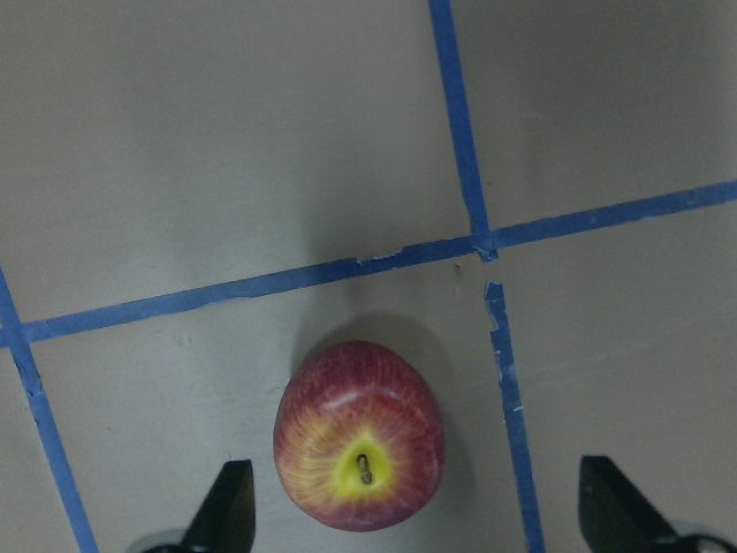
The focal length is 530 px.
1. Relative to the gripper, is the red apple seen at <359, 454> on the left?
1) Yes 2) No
1
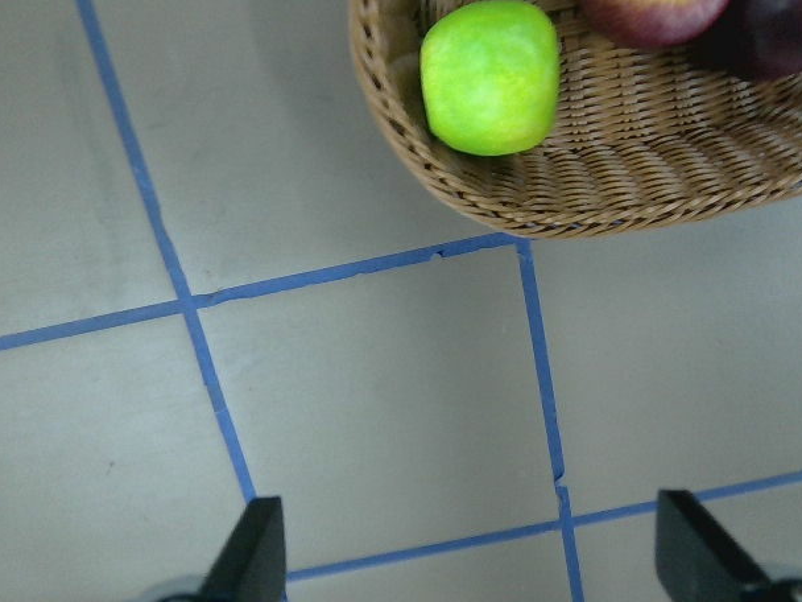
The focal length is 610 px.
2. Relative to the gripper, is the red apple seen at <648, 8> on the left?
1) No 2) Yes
1
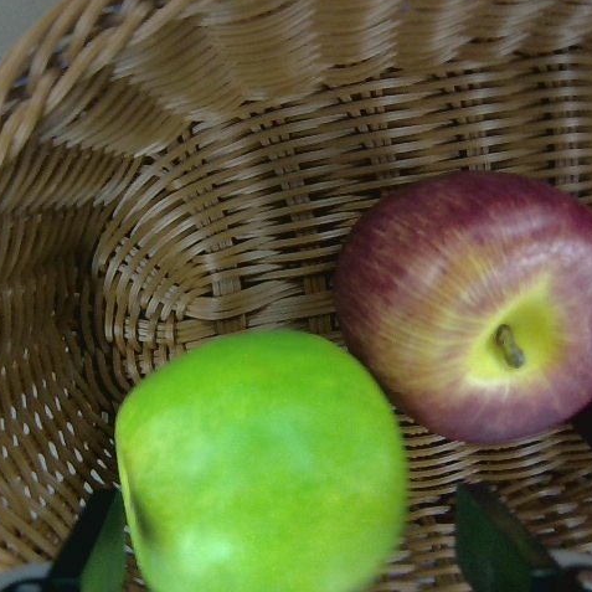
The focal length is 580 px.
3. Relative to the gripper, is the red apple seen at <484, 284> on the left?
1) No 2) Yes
1
